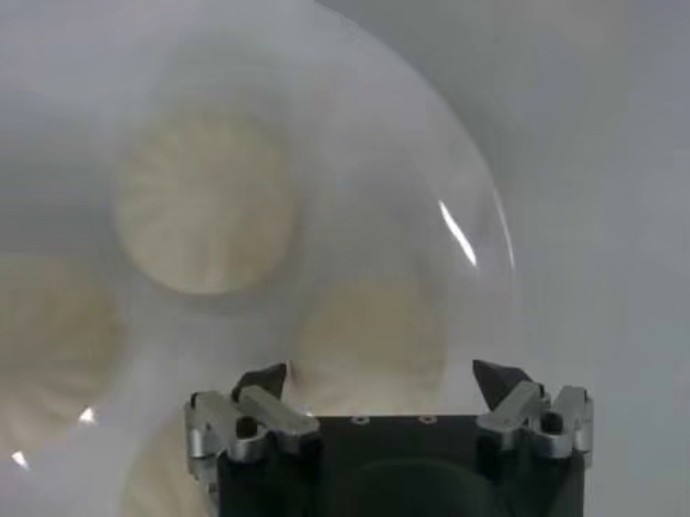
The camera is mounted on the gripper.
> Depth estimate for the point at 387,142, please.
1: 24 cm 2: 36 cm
1
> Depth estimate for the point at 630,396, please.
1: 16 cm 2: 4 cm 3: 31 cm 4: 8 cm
3
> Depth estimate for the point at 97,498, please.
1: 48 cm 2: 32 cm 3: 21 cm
3
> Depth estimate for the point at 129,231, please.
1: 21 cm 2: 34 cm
1
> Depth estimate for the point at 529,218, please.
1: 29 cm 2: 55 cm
1
